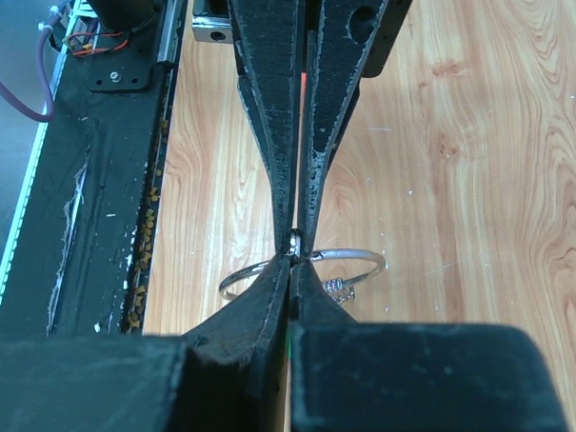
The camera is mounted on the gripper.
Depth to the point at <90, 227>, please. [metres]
Depth: 0.399 m.
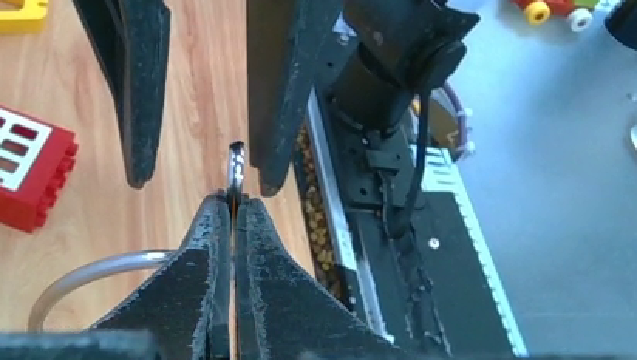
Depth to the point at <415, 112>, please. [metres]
Depth: 0.626 m.
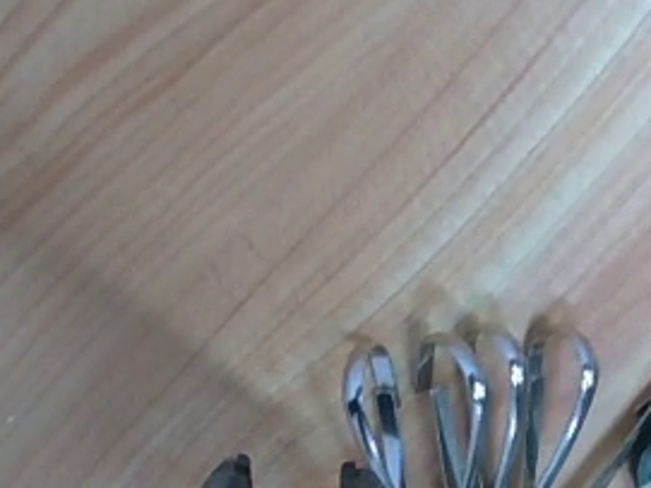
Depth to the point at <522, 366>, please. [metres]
Depth: 0.159 m.
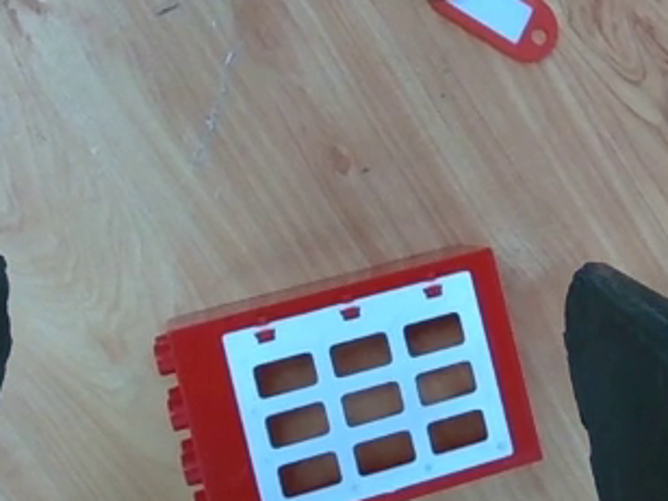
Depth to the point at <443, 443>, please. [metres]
Depth: 0.270 m.
